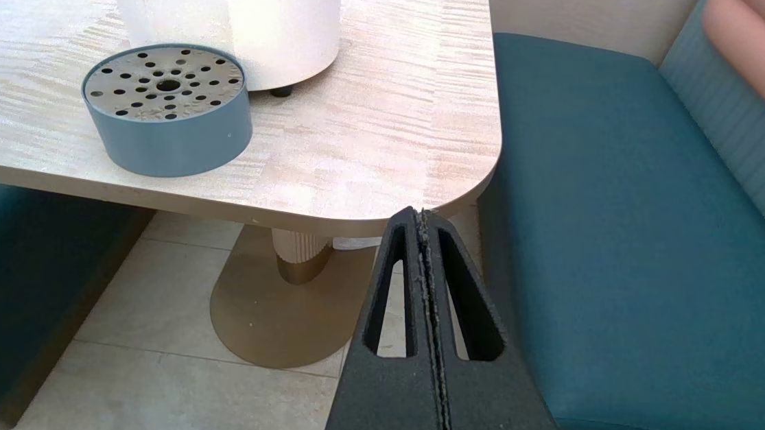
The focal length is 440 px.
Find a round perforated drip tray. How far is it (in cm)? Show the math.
Location: (160, 83)
Edges: (84, 92), (242, 74)
Apparent size = sqrt((242 - 84)**2 + (92 - 74)**2) = 159 px
Real size ~ 11.4 cm
Distance = focal length * real size / apparent size = 440 * 11.4 / 159 = 31.5 cm
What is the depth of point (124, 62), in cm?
34.7
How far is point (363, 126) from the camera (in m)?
0.401
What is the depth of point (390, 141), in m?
0.388
